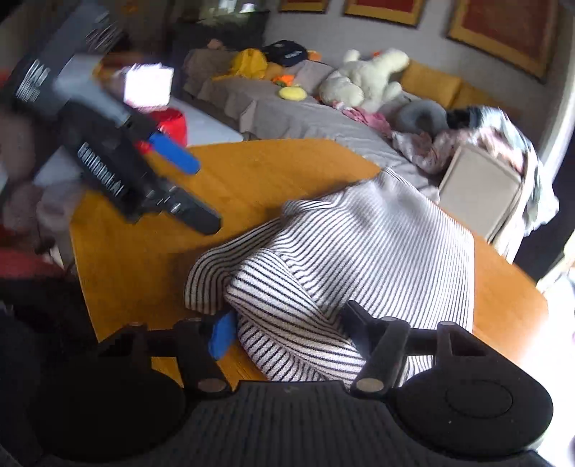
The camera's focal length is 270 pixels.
Comparing how far the surface at column 400, row 411 and the surface at column 225, row 234 are from the camera, the nearer is the surface at column 400, row 411.
Given the surface at column 332, row 83 and the surface at column 436, row 178, the farther one from the lens is the surface at column 332, row 83.
The estimated depth of the surface at column 371, row 83 from the camera is 131.1cm.
